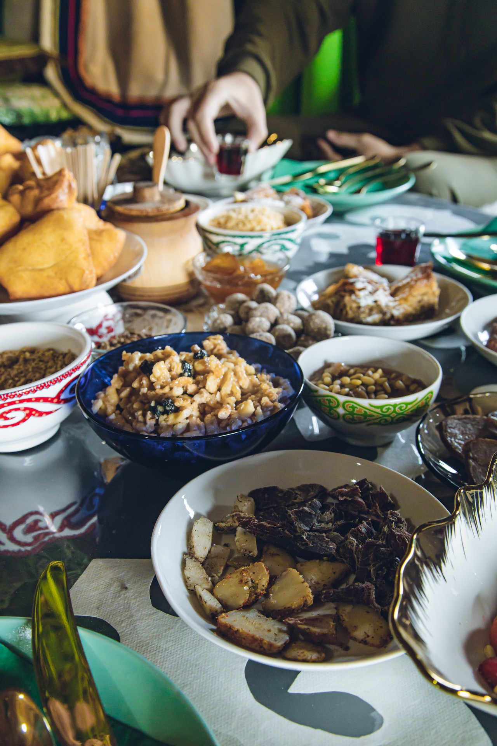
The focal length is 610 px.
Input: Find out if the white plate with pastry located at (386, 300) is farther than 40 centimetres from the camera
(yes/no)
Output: Yes.
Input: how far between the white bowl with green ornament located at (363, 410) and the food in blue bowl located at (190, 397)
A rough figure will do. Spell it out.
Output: Fourteen centimetres.
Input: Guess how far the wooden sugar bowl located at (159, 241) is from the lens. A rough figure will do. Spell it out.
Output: Seventy-five centimetres.
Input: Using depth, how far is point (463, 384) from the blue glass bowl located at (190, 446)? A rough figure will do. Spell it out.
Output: Thirty-two centimetres.
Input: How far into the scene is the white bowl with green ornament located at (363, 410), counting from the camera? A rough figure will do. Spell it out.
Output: Fifty-one centimetres.
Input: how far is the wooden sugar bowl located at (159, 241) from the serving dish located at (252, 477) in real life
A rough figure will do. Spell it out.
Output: Thirty-seven centimetres.
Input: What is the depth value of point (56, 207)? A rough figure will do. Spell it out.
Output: Sixty-nine centimetres.
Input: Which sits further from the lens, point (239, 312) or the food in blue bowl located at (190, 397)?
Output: Point (239, 312).
